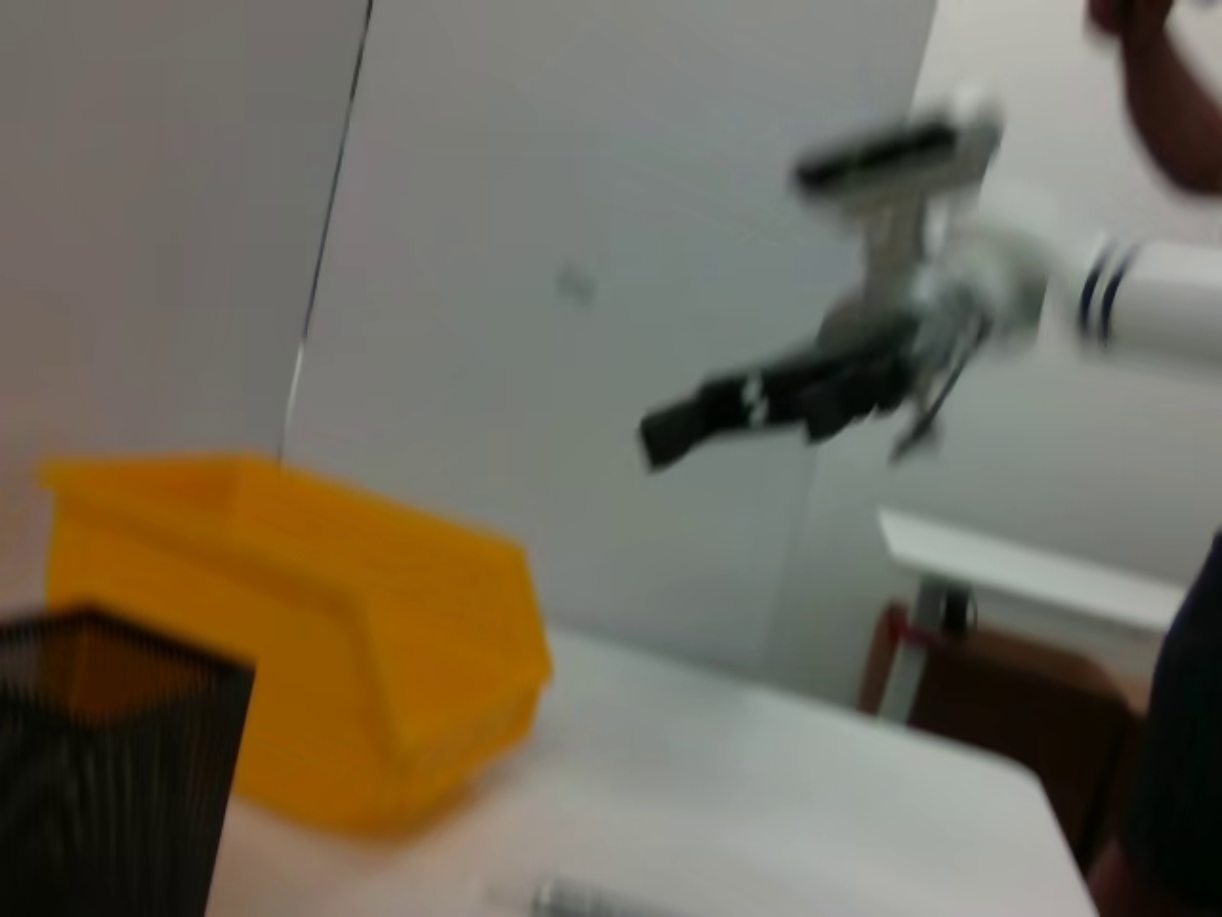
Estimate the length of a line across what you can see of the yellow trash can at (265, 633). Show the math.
Real span ≈ 23.9 cm
Edges: (50, 560), (530, 724)
Span in pixels = √((530 − 50)² + (724 − 560)²) = 507 px
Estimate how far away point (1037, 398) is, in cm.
262.5
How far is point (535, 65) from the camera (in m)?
0.870
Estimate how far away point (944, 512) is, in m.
2.683
